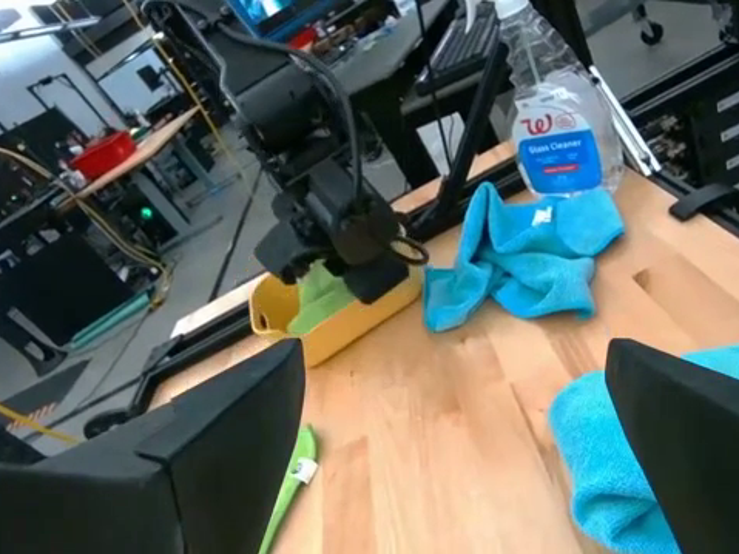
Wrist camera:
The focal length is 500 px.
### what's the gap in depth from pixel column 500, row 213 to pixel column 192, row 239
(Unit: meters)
4.431 m

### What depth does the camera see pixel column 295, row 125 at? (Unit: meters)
0.421 m

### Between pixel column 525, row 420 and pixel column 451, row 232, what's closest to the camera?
Pixel column 525, row 420

